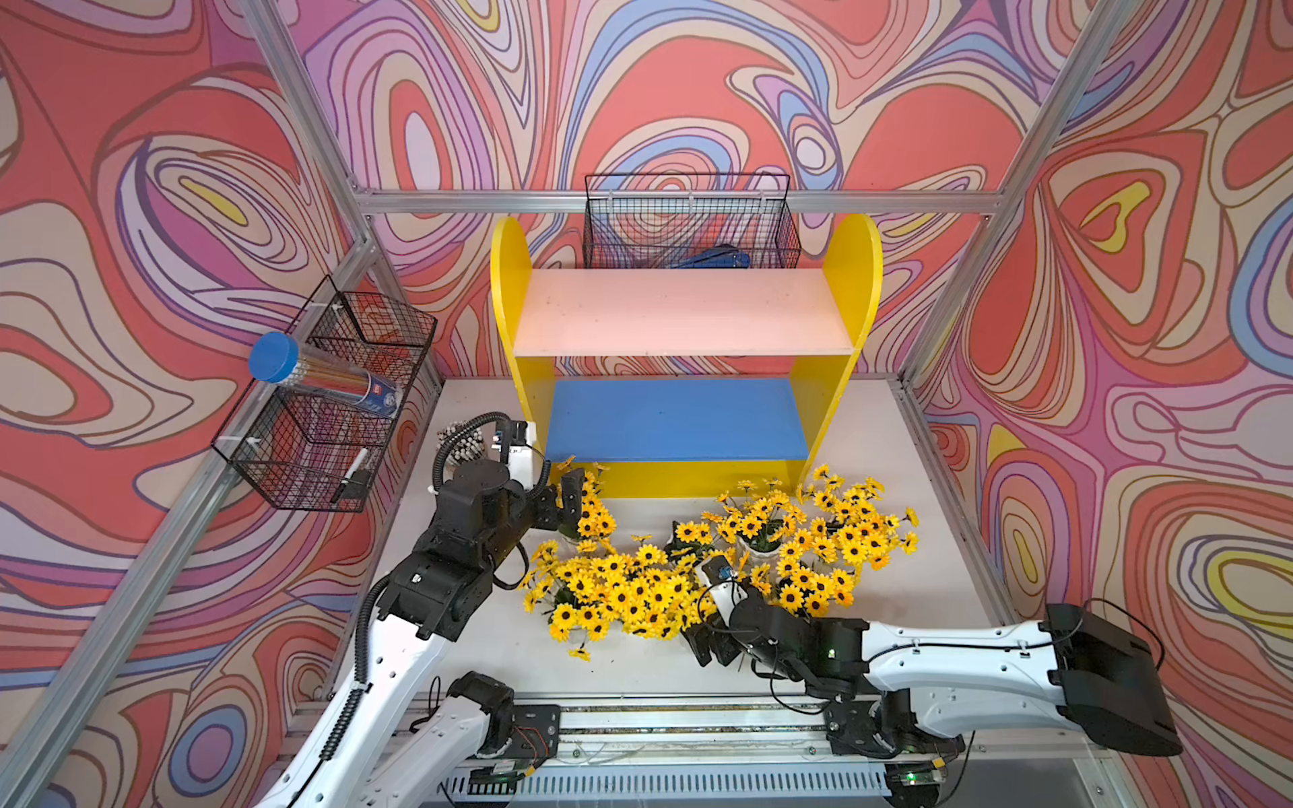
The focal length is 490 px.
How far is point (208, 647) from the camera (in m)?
0.617
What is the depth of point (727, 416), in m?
0.957
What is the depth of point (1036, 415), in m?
0.848
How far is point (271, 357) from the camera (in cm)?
63.6
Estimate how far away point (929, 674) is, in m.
0.509
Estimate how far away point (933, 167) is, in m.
0.890
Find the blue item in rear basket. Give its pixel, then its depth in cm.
(728, 256), 87.8 cm
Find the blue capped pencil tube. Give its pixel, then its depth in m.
(275, 357), 0.640 m
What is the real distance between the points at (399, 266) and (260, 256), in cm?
32.5
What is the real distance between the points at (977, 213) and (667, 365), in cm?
69.9
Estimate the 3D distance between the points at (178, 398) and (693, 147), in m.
0.836
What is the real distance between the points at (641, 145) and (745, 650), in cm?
81.6
